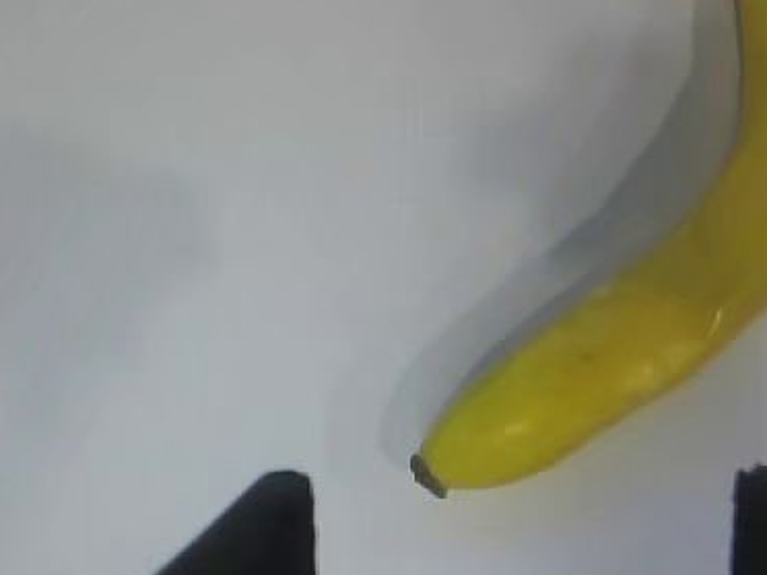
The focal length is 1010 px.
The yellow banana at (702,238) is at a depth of 27.3 centimeters.
